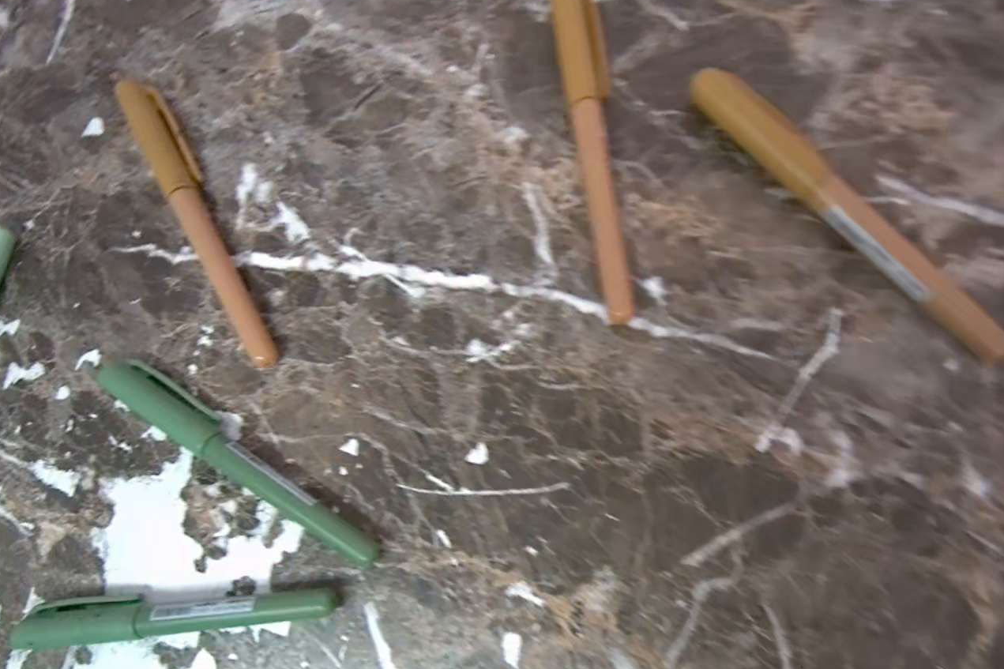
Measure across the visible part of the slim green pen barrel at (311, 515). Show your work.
True size ≈ 8.0 cm
Opposite edges: (206, 445), (375, 559)
Apparent size = √((375 - 206)² + (559 - 445)²) = 204 px
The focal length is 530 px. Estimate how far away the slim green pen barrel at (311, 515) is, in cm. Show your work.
Distance = focal length · true size / apparent size = 530 · 8.0 / 204 = 20.8 cm
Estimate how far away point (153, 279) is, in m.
0.234
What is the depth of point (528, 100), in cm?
21.6
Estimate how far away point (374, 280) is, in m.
0.219
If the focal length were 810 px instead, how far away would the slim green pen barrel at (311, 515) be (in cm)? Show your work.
Distance = focal length · true size / apparent size = 810 · 8.0 / 204 = 31.8 cm
